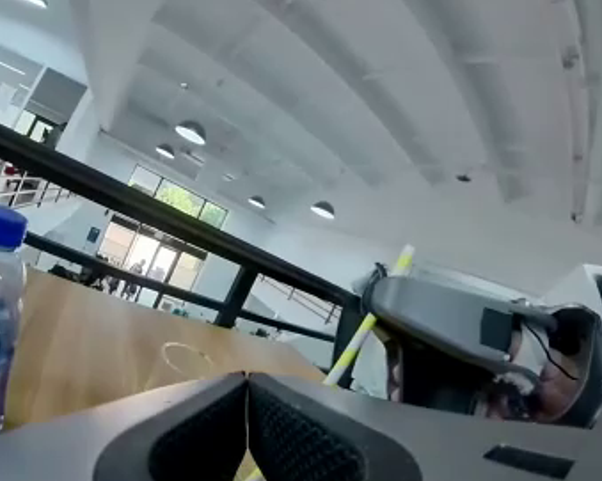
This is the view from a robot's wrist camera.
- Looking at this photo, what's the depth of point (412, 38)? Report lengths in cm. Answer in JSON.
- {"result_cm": 263.0}
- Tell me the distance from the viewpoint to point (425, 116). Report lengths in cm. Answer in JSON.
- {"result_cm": 376.2}
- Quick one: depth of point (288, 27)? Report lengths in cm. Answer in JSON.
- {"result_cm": 289.7}
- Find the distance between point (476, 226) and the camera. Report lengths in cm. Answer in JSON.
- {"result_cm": 498.9}
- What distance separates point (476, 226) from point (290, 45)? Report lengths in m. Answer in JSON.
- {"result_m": 4.581}
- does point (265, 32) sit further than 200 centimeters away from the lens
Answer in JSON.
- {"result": true}
